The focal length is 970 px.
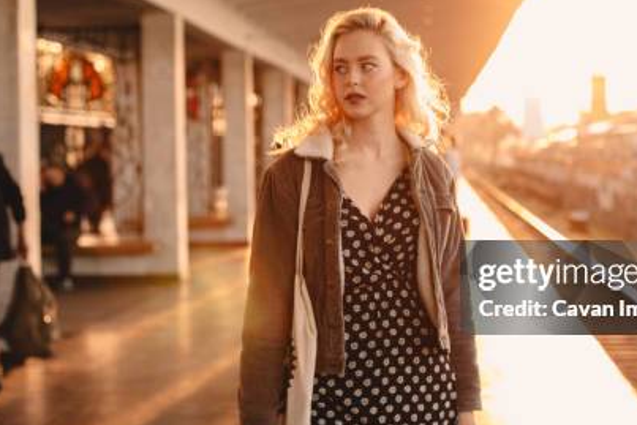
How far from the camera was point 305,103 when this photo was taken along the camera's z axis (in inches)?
111

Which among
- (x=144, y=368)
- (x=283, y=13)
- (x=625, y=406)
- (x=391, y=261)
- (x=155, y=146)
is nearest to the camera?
(x=391, y=261)

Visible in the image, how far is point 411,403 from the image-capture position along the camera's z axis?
91.1 inches

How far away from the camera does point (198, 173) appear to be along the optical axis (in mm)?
19825

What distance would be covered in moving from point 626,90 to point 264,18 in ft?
23.6

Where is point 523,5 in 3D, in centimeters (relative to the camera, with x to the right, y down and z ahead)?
(375, -378, 1740)

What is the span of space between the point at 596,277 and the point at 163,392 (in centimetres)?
826

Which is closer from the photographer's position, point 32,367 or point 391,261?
point 391,261

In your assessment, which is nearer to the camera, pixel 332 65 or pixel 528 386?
pixel 332 65

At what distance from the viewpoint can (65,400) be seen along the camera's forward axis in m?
6.76

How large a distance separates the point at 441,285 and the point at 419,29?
19.2 m

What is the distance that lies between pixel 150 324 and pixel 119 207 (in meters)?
5.22

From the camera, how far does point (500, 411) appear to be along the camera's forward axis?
6.21 metres

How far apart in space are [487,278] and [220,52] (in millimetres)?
8868

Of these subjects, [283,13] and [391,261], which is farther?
[283,13]

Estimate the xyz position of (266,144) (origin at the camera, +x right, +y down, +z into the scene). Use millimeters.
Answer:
(-1170, -1531, 21843)

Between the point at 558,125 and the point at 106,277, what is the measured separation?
24102 mm

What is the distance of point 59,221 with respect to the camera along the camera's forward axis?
12314mm

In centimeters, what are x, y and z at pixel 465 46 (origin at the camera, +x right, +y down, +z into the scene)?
(383, -433, 2497)

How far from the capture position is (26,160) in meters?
8.23

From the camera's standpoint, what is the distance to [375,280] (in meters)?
2.29

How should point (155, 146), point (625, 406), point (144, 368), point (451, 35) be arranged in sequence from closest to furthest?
point (625, 406) < point (144, 368) < point (155, 146) < point (451, 35)

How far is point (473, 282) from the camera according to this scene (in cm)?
1279
